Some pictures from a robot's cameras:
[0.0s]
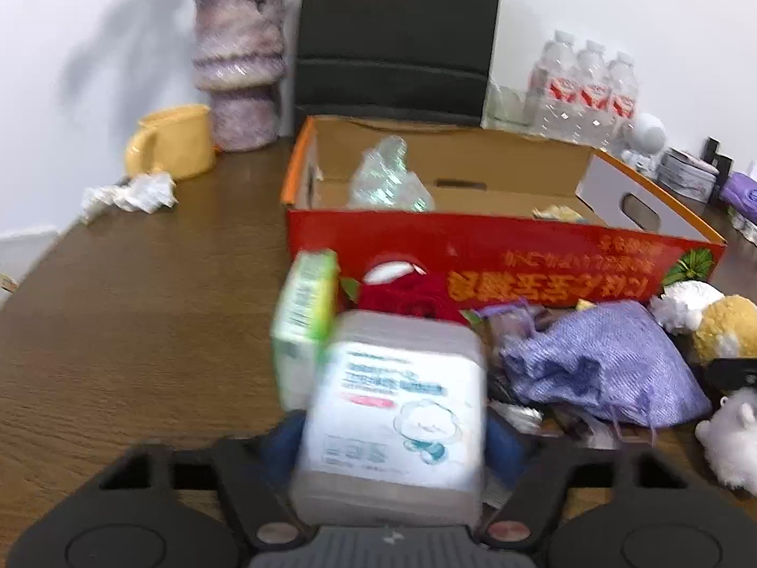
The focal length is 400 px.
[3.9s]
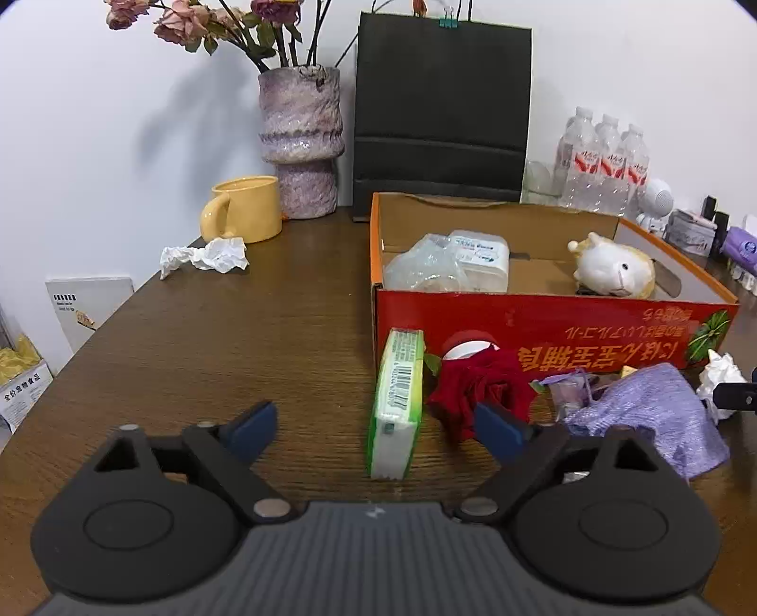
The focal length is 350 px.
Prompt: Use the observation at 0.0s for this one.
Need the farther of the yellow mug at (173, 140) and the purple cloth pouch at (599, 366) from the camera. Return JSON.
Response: {"estimate": "yellow mug"}

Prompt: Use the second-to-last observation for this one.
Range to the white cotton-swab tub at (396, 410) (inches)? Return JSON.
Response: {"estimate_in": 5}

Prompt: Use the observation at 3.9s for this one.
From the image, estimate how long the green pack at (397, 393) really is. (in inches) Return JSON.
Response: {"estimate_in": 3}

